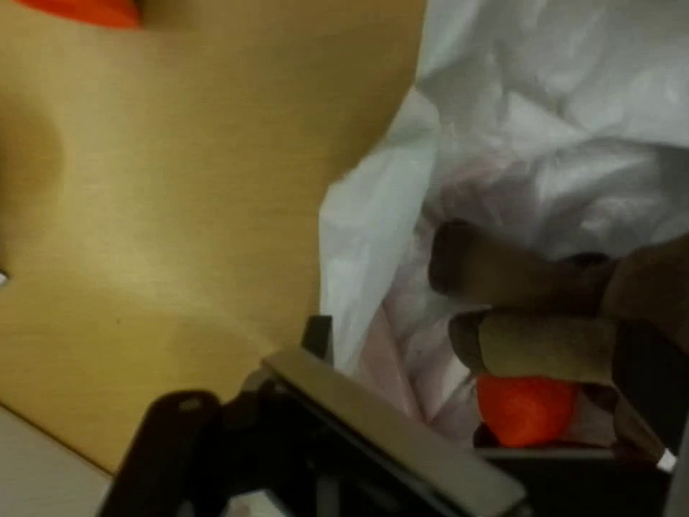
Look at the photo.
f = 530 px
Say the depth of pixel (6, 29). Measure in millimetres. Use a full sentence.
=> In camera coordinates, pixel (6, 29) has a depth of 292 mm.
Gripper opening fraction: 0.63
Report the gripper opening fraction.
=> 0.63
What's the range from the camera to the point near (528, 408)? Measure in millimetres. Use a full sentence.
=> The point near (528, 408) lies at roughly 226 mm from the camera.
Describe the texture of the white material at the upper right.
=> It is thin, crinkled and slightly shiny, like a plastic bag.
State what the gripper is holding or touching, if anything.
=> The gripper doesn't appear to be clearly holding anything.
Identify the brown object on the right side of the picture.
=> It looks like a brown plush toy with darker ends on its limbs.
